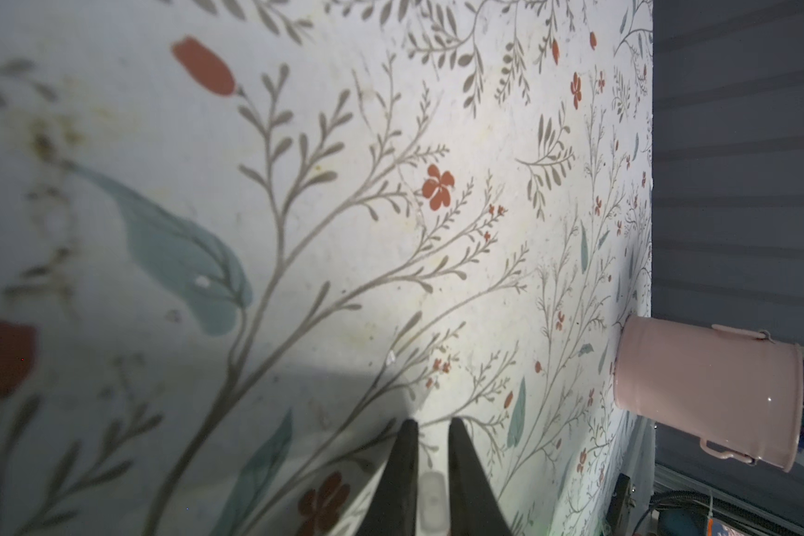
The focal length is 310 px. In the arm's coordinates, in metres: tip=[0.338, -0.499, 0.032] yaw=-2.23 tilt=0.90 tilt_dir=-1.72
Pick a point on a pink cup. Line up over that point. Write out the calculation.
Pink cup: at (714, 381)
Where the gripper would land: (410, 422)
Offset right in the picture: about 0.265 m
Offset up in the picture: about -0.056 m (measured parallel to the ground, though from here the point appears above the landing spot)
Picture right, in the arm's axes = (cos(yaw), sin(yaw)) = (cos(-2.23), sin(-2.23)) = (-0.612, -0.790)
Picture up, in the arm's axes = (-sin(yaw), cos(yaw)) = (0.790, -0.612)
Move = offset right * picture right + offset up * picture up = 0.265 * (-0.612, -0.790) + (-0.056) * (0.790, -0.612) = (-0.206, -0.175) m
Goal = tip + move = (0.338, -0.499) + (-0.206, -0.175) = (0.132, -0.674) m
Distance to move = sqrt((-0.206)^2 + (-0.175)^2) = 0.270 m
Lined up before the move (within 0.02 m)? 0.270 >= 0.02, so no
